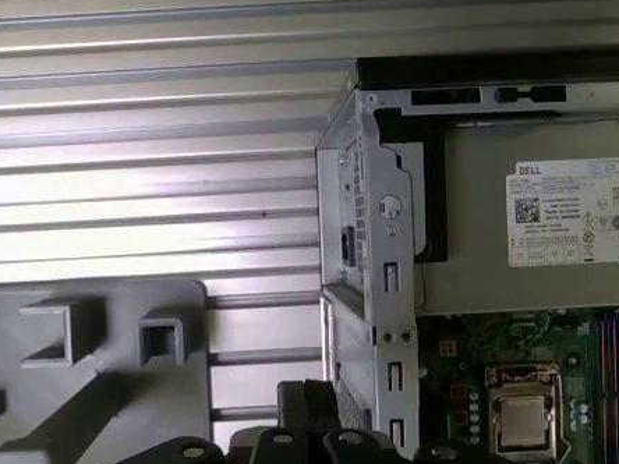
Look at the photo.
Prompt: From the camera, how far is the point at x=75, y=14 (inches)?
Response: 14.5in

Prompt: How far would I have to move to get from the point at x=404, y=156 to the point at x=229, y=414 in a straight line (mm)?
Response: 243mm

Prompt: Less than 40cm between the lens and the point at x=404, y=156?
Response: yes

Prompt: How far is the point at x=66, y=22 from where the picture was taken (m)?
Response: 0.367m

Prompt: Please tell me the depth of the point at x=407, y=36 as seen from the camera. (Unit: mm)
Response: 385mm

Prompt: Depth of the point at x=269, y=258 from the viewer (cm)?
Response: 37.8cm

